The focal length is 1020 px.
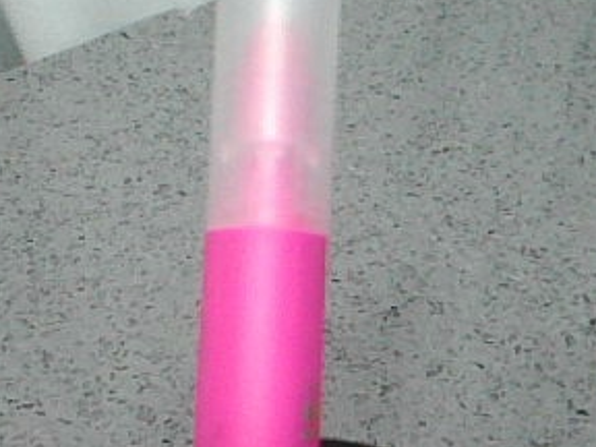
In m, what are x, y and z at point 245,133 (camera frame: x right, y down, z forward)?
(-0.005, -0.009, 0.104)

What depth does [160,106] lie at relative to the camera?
0.365m

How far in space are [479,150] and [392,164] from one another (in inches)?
1.17

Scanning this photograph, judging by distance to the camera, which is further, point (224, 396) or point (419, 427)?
point (419, 427)

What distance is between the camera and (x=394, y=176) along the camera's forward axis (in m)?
0.335

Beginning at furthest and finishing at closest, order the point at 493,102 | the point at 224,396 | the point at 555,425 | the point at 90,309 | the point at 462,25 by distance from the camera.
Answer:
the point at 462,25, the point at 493,102, the point at 90,309, the point at 555,425, the point at 224,396

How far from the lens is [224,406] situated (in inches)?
3.94

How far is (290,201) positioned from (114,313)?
0.200 m

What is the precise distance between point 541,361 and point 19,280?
15.3 centimetres

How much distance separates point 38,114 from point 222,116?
272 mm

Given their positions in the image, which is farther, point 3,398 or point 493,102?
point 493,102

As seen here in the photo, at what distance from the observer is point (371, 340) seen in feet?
0.934

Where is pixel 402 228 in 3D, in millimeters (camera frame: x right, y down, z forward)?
(32, 2, 317)

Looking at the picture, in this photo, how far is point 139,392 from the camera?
273mm

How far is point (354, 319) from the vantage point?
29.0 cm

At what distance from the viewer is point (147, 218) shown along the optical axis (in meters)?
0.323

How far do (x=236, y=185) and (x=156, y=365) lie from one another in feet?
0.606

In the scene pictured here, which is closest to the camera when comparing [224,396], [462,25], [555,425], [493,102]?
[224,396]

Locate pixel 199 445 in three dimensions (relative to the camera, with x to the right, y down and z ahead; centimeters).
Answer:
(-1.0, 2.2, 10.2)

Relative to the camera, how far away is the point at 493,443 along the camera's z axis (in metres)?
0.258

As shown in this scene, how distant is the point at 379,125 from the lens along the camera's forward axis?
1.163ft

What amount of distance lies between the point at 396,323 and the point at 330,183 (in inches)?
7.30

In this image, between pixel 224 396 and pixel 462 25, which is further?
pixel 462 25
